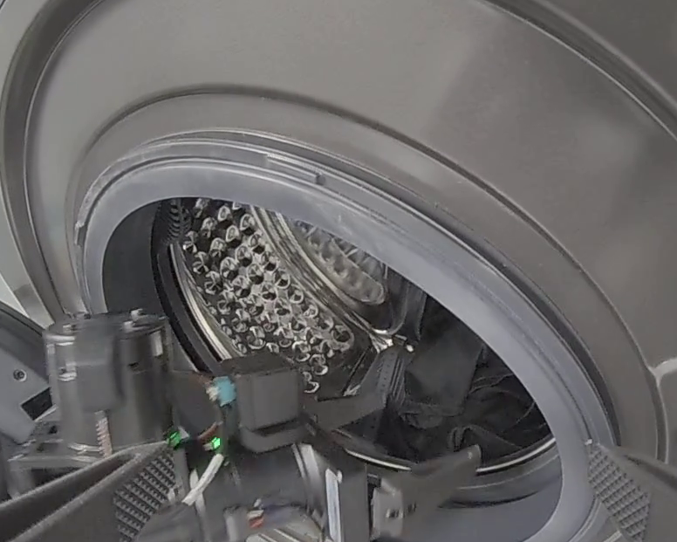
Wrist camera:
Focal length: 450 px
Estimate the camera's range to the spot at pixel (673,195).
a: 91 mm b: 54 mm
a

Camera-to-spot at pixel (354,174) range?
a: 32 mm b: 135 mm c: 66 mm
b

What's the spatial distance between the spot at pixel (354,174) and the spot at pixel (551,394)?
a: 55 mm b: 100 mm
b

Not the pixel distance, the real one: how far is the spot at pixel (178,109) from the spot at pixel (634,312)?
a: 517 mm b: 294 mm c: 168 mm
c

